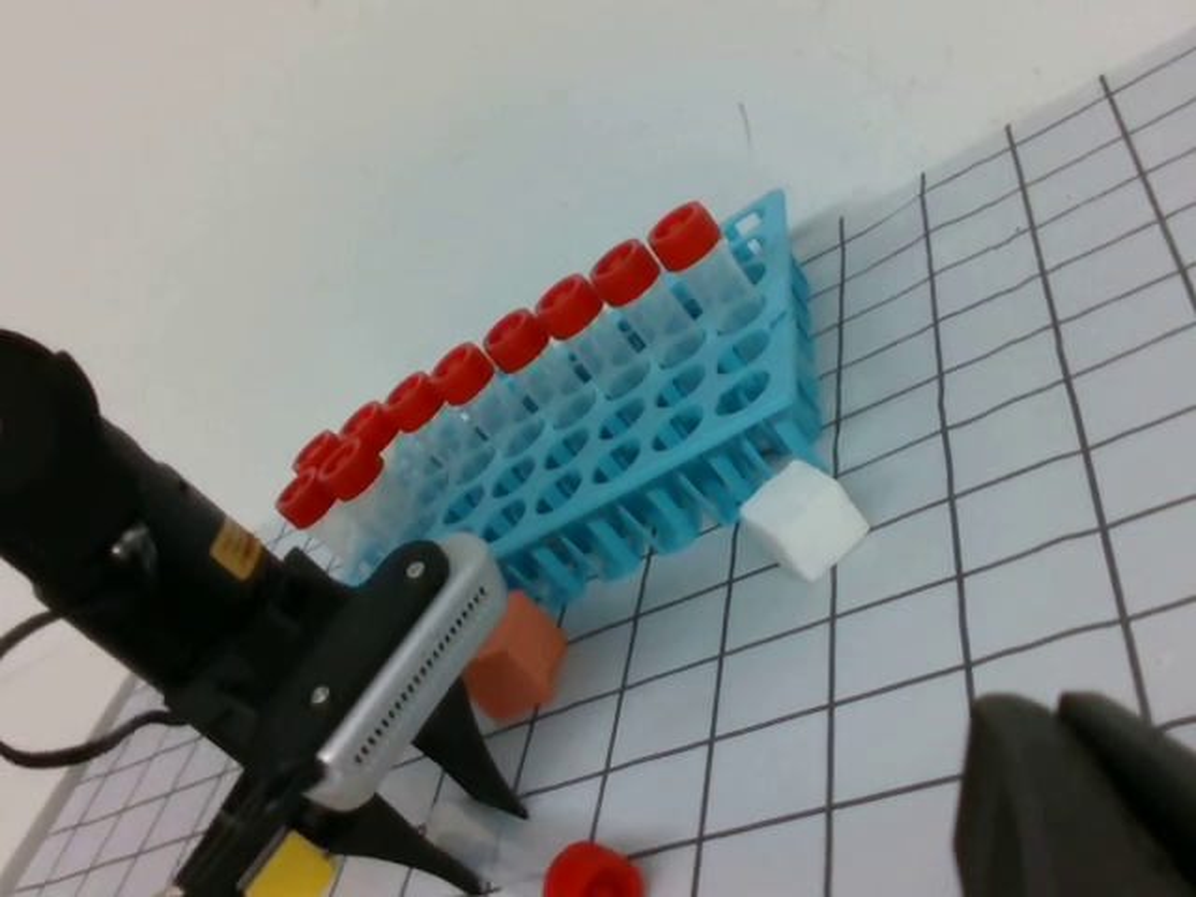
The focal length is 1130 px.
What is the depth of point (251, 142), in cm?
62.8
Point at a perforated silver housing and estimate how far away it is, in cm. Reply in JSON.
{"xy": [402, 683], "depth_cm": 31.4}
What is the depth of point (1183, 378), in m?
0.368
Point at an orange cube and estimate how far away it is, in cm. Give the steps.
Position in the image: (514, 654)
Opposite edges: (488, 717), (548, 615)
Size in the image = sqrt((548 - 488)**2 + (717 - 615)**2) = 118 px
Actual size ~ 4.8 cm
Distance from the camera = focal length * actual size / size in the image = 1130 * 4.8 / 118 = 46.0 cm
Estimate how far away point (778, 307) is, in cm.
46.3
